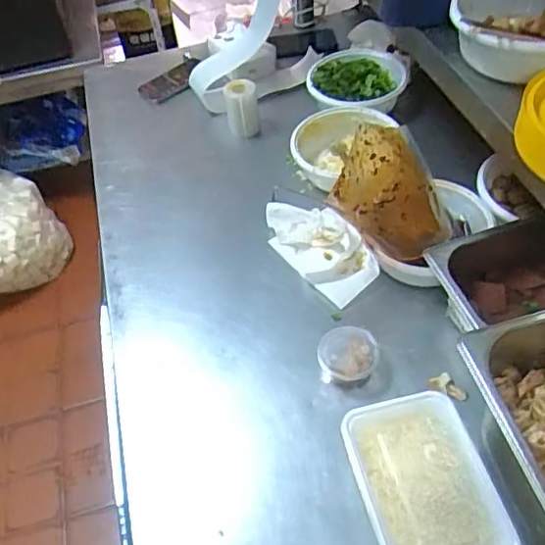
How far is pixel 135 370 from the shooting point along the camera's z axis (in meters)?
0.74

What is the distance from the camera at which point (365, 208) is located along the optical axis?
0.67 m

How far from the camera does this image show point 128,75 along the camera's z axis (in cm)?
117.5

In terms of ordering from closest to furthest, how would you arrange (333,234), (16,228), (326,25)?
(333,234), (326,25), (16,228)

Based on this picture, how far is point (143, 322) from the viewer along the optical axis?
774 millimetres

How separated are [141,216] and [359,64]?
0.46 m

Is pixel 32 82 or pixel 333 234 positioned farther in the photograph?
pixel 32 82

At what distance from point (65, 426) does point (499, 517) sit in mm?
1329

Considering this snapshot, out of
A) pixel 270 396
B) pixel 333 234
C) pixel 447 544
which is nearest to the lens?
pixel 447 544

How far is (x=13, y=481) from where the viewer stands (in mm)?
1494

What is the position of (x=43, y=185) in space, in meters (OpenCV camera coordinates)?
(-0.889, -0.337, 2.268)

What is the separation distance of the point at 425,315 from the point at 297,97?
531 mm

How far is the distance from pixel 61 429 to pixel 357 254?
1124 mm

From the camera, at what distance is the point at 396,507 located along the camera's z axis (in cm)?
51.8

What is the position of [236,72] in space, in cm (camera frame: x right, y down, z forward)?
(-6.3, -35.1, 102.3)

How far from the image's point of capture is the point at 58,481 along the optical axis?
4.867ft

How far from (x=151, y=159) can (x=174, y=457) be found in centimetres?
56.8

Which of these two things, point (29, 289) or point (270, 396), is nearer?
point (270, 396)

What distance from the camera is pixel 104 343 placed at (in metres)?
0.86

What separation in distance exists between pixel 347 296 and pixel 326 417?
16.6 cm

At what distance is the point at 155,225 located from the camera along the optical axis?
0.91m

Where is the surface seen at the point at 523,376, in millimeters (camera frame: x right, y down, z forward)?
(243, 101, 565)

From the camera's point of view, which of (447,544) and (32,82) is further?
(32,82)
